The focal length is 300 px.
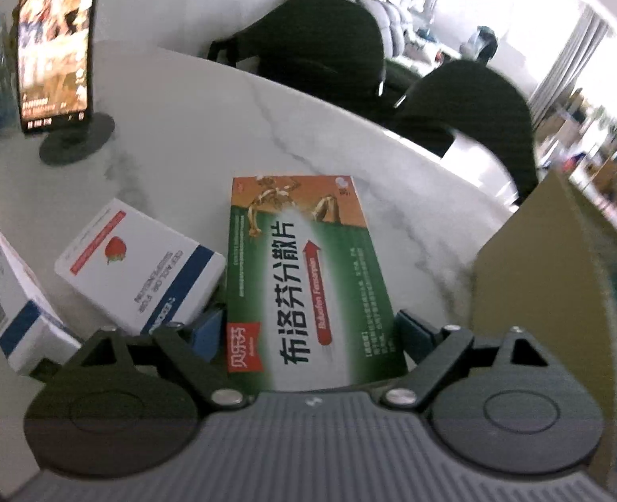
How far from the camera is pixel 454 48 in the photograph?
2905 mm

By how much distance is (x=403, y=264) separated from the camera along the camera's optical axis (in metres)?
0.223

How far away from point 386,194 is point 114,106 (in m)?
0.309

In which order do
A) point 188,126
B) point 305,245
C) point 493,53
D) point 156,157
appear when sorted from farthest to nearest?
point 493,53, point 188,126, point 156,157, point 305,245

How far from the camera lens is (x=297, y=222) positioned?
16.7 cm

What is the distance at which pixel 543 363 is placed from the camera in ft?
0.210

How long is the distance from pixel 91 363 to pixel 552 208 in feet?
0.837

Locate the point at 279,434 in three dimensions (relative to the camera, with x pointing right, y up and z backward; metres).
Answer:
(-0.006, -0.036, -0.050)

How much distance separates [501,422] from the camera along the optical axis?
0.146 ft

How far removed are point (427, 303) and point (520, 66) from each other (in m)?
4.557

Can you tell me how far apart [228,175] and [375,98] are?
61.8cm

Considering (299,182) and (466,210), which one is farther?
(466,210)

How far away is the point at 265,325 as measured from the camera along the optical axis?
130mm

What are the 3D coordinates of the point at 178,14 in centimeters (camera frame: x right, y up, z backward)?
(-31.5, 56.0, -48.8)

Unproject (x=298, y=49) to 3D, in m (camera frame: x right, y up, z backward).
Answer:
(-0.034, 0.641, -0.794)

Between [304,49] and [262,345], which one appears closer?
[262,345]

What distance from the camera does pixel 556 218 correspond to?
144mm

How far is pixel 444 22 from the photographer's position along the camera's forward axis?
2764 mm

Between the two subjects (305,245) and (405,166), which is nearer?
(305,245)

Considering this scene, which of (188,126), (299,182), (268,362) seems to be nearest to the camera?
(268,362)

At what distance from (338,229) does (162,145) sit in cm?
18.1

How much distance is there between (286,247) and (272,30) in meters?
0.924

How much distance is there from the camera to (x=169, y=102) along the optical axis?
0.895ft
